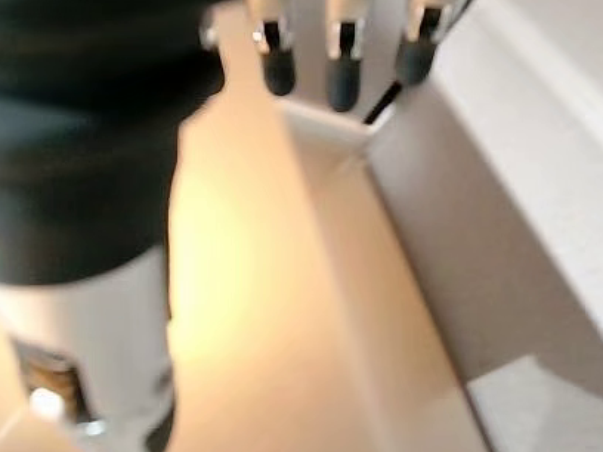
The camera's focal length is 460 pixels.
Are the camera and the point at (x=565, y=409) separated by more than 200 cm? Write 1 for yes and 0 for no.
0
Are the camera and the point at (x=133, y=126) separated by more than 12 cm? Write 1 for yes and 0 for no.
0
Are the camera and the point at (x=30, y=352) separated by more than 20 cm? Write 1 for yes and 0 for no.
0
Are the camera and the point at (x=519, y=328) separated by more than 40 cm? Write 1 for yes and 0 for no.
1
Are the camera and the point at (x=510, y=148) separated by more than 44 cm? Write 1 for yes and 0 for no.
1
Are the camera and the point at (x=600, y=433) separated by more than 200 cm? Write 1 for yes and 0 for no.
0
